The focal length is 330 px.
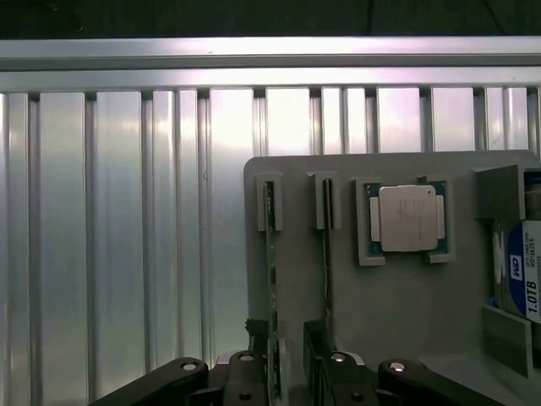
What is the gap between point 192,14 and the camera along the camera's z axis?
3.571 feet

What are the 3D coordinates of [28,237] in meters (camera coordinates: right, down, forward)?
(-0.169, 0.021, 0.230)

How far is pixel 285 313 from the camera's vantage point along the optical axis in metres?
0.22

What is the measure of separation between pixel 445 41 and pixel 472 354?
0.22m

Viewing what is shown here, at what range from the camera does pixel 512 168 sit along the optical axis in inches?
7.76

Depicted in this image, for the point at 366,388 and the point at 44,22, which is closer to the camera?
the point at 366,388

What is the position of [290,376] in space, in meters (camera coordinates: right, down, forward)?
(0.014, 0.114, 0.222)

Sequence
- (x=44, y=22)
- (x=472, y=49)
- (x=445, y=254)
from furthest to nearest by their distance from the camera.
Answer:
(x=44, y=22) → (x=472, y=49) → (x=445, y=254)

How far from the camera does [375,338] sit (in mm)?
226

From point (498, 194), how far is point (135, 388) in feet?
0.74

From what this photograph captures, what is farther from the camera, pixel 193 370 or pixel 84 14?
pixel 84 14

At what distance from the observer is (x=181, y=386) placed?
9.3 cm

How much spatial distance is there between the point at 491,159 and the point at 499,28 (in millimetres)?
1245

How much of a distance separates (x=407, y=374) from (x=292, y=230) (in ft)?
0.44

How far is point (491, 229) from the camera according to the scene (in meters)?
0.23

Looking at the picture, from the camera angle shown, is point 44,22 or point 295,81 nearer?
point 295,81

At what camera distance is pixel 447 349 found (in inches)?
8.97

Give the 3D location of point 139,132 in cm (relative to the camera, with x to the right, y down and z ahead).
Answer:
(-9.2, -5.3, 23.4)

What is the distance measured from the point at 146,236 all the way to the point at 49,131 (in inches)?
3.96

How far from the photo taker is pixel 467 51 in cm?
24.2

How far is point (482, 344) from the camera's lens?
0.749 feet

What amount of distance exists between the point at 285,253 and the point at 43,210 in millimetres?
171

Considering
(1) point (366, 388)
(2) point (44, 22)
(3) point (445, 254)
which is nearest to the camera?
(1) point (366, 388)
